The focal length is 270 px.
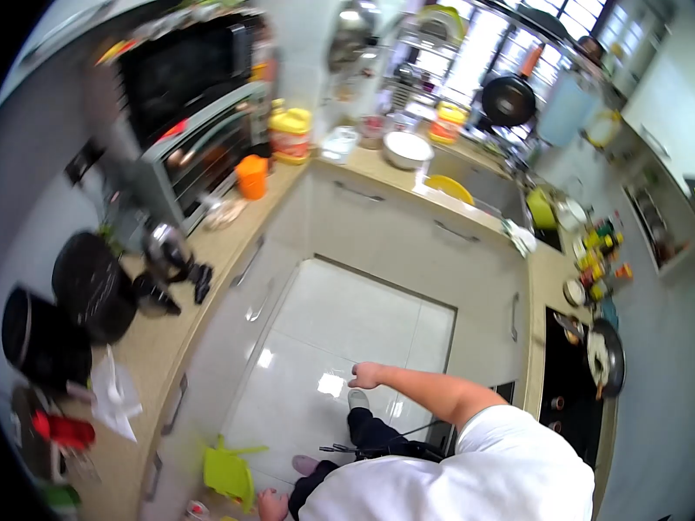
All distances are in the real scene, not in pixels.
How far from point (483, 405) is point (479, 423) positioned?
8.5 centimetres

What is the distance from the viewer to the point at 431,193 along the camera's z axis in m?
1.042

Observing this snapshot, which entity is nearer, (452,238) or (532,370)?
(532,370)

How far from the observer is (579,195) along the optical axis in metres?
1.009

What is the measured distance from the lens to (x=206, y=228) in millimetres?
745

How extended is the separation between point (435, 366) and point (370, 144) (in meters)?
1.229

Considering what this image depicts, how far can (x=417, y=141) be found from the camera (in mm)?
1012

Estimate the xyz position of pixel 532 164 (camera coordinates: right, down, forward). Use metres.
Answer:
(1.014, -0.539, 1.155)

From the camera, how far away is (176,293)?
0.634 m

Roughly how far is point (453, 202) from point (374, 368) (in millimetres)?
755

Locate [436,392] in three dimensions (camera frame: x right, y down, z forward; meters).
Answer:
(0.151, 0.235, 0.411)

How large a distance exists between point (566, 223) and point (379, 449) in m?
1.340

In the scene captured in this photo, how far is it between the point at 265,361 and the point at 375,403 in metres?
0.655

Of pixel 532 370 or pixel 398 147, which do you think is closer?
pixel 532 370

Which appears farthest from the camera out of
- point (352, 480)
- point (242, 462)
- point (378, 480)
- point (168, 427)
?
point (242, 462)

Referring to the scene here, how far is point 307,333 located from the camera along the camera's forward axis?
146.3 cm

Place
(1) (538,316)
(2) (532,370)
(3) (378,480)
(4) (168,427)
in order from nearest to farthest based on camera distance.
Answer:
(3) (378,480), (4) (168,427), (2) (532,370), (1) (538,316)

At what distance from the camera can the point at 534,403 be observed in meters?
0.589

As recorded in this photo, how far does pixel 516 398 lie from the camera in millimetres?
655

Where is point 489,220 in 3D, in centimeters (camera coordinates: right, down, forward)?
(57.1, -16.1, 96.6)

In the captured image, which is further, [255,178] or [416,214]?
[416,214]

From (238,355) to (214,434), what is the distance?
16.64 inches

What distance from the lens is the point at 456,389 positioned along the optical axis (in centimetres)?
38.7
